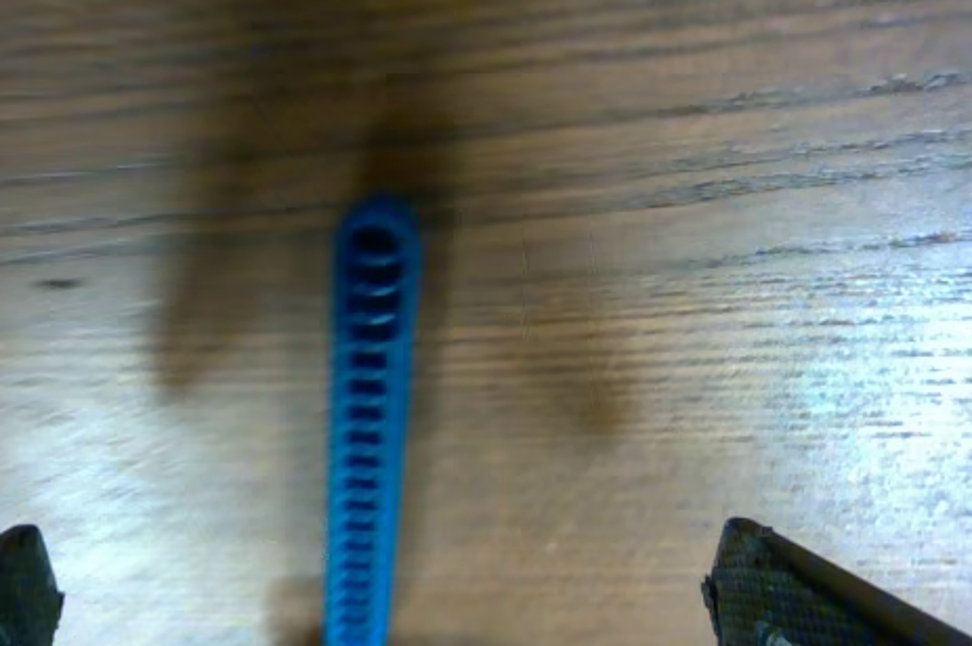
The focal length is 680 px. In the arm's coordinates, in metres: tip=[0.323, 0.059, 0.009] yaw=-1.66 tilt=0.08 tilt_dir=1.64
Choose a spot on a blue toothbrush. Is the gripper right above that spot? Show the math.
Blue toothbrush: pixel (378, 252)
Going straight down, the gripper lands at: (387, 500)
Gap right in the picture ≈ -0.001 m
Gap up in the picture ≈ 0.041 m
Picture right, in the arm's axes = (cos(yaw), sin(yaw)) = (cos(-1.66), sin(-1.66)) = (-0.089, -0.996)
Picture up, in the arm's axes = (-sin(yaw), cos(yaw)) = (0.996, -0.089)
Move = gap right · picture right + gap up · picture up = -0.001 · (-0.089, -0.996) + 0.041 · (0.996, -0.089) = (0.041, -0.003) m
New position = tip + move = (0.323, 0.059) + (0.041, -0.003) = (0.364, 0.056) m
Distance to move = √(0.041² + (-0.003)²) = 0.041 m
Lined up (within 0.02 m)? 0.041 ≥ 0.02, so no
